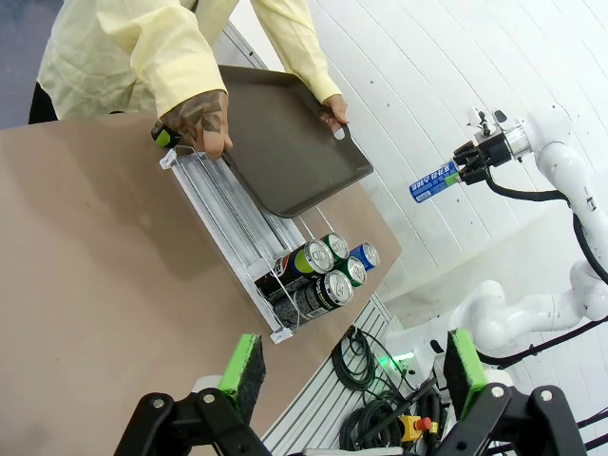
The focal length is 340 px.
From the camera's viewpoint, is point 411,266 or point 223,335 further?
point 411,266

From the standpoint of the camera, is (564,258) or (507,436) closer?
(507,436)

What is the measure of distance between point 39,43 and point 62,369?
219.4 centimetres

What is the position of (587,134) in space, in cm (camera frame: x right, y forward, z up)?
(160.0, 140.6, 55.4)

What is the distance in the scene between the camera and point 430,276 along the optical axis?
81.50 inches

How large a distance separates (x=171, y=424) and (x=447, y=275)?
2127mm

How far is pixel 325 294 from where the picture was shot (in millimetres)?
496

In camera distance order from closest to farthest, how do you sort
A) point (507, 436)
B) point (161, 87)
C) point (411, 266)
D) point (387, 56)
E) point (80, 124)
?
point (507, 436) < point (161, 87) < point (80, 124) < point (387, 56) < point (411, 266)

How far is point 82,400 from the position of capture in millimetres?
305

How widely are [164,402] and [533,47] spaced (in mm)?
2198

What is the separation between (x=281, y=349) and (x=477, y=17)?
2.04 meters

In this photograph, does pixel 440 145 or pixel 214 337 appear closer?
pixel 214 337

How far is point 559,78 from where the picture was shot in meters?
1.41

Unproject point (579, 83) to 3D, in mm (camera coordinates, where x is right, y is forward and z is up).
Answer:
(1553, 1354, 843)

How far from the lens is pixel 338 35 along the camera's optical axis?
1.97 meters

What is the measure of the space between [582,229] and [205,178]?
0.82 metres

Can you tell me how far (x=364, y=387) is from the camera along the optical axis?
85.6cm

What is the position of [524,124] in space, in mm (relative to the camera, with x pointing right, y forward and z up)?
(493, 631, 240)

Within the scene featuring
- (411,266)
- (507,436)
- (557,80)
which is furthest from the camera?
(411,266)

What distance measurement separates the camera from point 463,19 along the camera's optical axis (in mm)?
1592

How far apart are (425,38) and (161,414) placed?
7.160 feet

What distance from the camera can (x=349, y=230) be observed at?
3.058 feet

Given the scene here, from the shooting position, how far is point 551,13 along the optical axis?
129.6cm
